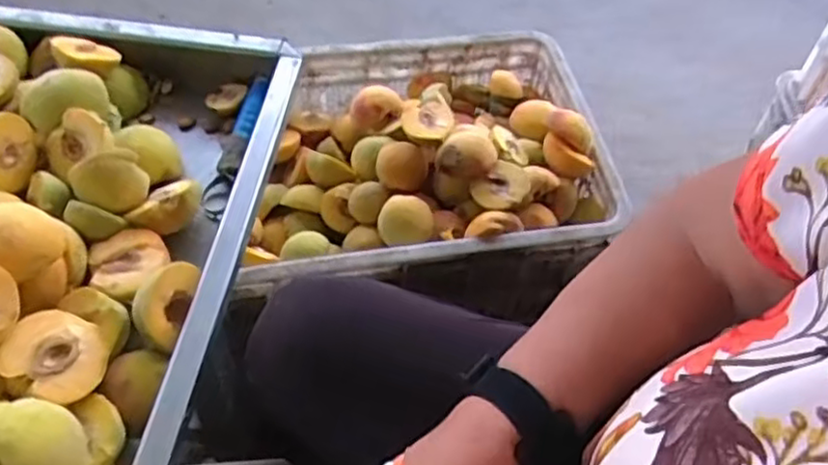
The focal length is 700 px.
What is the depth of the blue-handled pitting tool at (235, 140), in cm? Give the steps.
Edge pixels: (259, 76), (208, 218)
Actual size across the view ≈ 13.3 cm
Size in the image = √((259 - 208)² + (218 - 76)²) = 151 px
Depth = focal length × actual size / size in the image = 700 × 13.3 / 151 = 61.7 cm
